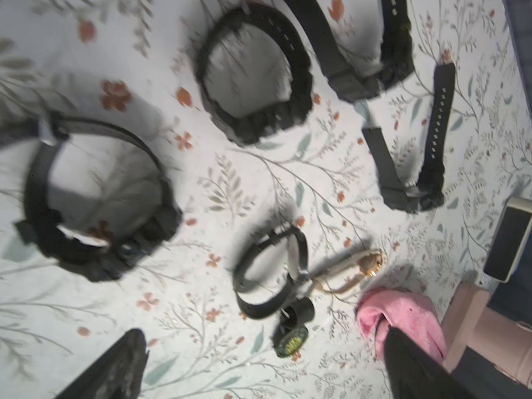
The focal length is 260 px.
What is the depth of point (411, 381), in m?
0.077
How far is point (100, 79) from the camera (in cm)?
14.5
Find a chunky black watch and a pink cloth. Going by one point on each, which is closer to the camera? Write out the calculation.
Chunky black watch: at (102, 264), depth ≈ 12.9 cm
Pink cloth: at (409, 312), depth ≈ 32.3 cm
Compare the depths: 12.9 < 32.3
Closer: chunky black watch
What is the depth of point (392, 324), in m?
0.317
